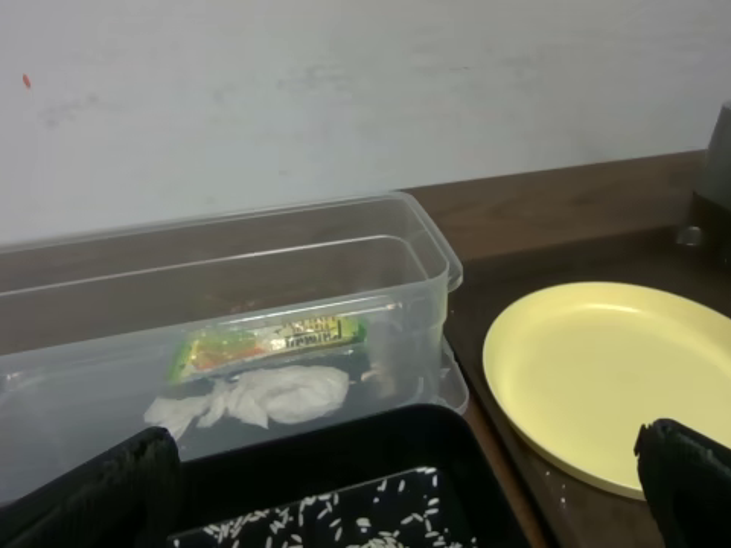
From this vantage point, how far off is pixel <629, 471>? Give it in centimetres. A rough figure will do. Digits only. 26
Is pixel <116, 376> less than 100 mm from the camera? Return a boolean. false
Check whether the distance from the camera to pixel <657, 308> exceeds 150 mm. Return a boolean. true
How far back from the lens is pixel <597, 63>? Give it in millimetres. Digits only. 582
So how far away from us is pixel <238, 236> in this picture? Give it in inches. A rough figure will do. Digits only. 14
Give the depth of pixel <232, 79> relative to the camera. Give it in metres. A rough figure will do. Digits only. 0.53
